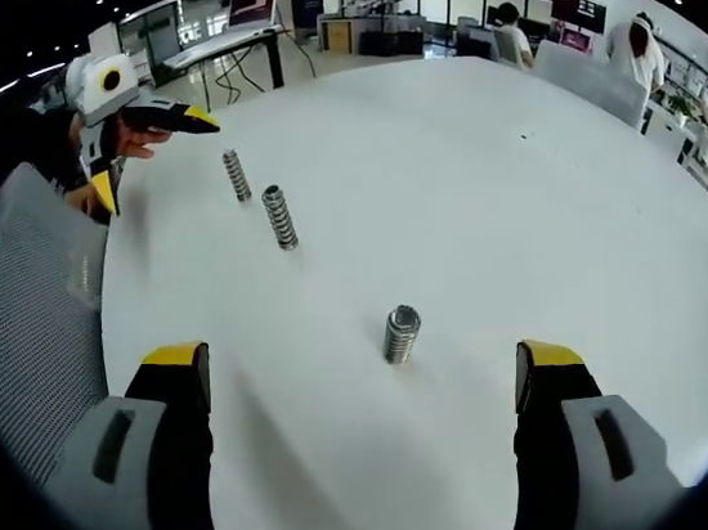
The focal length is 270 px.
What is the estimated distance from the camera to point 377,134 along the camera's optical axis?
14.89 inches

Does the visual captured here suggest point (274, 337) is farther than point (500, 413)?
Yes

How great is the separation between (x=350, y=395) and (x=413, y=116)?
45.4 cm

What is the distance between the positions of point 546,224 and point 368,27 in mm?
4365

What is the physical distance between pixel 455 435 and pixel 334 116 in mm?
481

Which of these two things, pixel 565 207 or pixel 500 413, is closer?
pixel 500 413

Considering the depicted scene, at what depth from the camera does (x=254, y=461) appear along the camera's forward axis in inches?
4.82

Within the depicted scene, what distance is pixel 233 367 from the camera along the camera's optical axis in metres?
0.16

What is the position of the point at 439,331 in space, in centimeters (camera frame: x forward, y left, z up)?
(17.6, -5.8, -4.6)

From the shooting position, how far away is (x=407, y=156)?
330mm

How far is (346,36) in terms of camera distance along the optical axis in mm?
3083

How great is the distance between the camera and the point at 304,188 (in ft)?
0.95

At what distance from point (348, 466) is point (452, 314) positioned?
123mm

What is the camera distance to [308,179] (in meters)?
0.30

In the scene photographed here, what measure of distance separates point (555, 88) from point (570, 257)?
95.1 centimetres

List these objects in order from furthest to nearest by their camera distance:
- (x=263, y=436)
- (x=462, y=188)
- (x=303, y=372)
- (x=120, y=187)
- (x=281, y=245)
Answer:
(x=120, y=187)
(x=462, y=188)
(x=281, y=245)
(x=303, y=372)
(x=263, y=436)

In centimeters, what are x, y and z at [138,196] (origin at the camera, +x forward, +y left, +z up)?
(31.3, 33.2, 9.7)

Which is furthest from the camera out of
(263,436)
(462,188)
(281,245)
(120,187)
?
(120,187)

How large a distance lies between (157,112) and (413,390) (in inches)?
14.21

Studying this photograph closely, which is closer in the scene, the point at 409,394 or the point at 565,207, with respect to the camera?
the point at 409,394

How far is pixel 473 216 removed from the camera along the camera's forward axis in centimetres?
24.9

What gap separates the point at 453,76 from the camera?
589 millimetres

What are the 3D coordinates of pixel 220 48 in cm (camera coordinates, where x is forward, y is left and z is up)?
(39.7, 29.1, 46.0)
